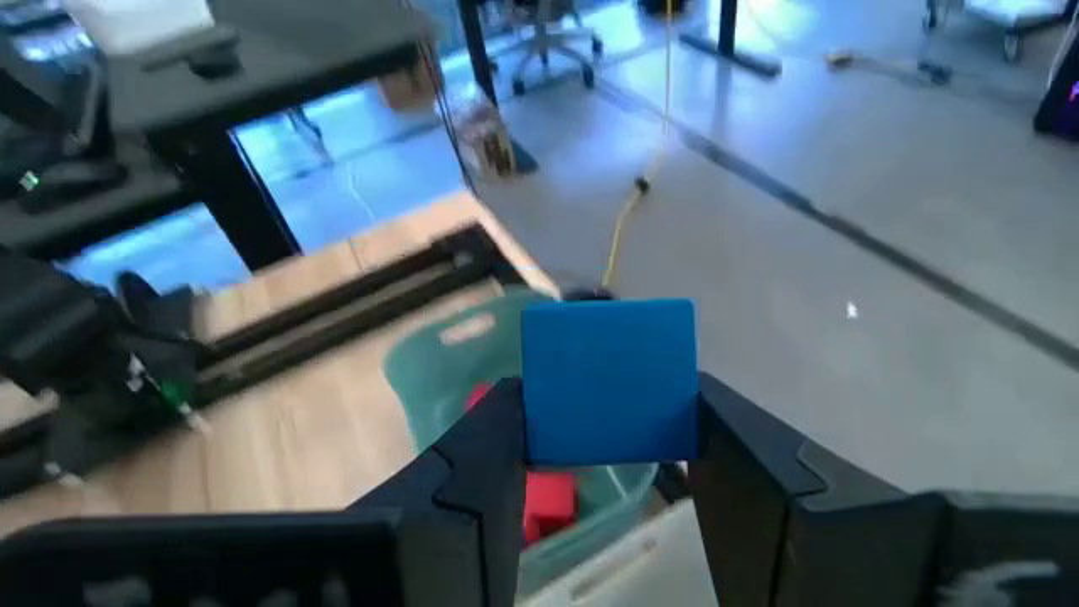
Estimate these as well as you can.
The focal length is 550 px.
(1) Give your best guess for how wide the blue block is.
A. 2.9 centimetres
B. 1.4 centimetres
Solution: A. 2.9 centimetres
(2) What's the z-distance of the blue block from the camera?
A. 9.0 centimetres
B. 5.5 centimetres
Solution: A. 9.0 centimetres
